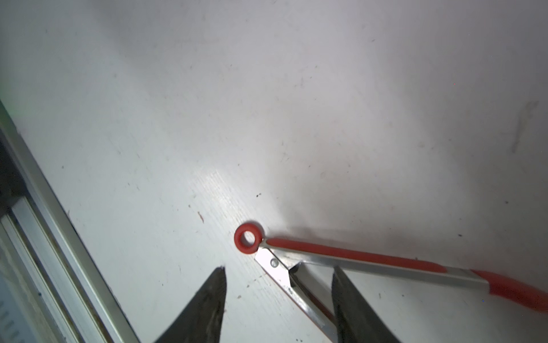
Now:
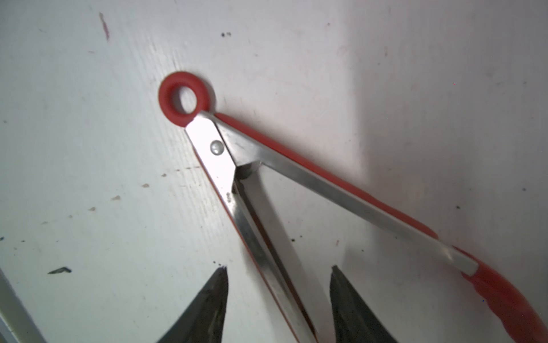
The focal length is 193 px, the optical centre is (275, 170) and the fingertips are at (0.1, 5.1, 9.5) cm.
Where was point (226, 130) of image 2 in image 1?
[276, 250]
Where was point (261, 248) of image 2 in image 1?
[322, 319]
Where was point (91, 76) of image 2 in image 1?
[199, 244]
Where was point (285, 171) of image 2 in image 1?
[318, 263]
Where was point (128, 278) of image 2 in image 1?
out of view
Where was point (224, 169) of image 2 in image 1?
[282, 273]
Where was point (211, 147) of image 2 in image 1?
[271, 264]
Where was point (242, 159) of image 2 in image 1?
[290, 264]
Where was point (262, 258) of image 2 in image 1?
[326, 327]
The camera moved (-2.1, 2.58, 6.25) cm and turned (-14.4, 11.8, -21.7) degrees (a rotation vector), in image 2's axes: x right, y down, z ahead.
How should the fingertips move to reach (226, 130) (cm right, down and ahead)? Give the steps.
In image 1: (276, 250)
Lens distortion: small, but non-square pixels can throw off triangulation
Estimated depth ≈ 8.4 cm
Right of the camera ≈ -2.2 cm
Down from the camera ≈ -1.6 cm
Offset = (right, down, depth) - fingertips = (-2.2, -1.6, 8.4) - (0.1, 5.1, 9.5) = (-2.3, -6.7, -1.1) cm
Between the fingers? no
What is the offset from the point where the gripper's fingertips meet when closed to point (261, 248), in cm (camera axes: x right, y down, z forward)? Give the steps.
In image 1: (322, 319)
Lens distortion: small, but non-square pixels can throw off triangulation
Estimated depth ≈ 9.6 cm
Right of the camera ≈ -0.7 cm
Down from the camera ≈ 3.6 cm
Offset = (right, down, depth) - fingertips = (-0.7, 3.6, 9.6) - (0.1, 5.1, 9.5) = (-0.8, -1.5, 0.1) cm
Between the fingers? maybe
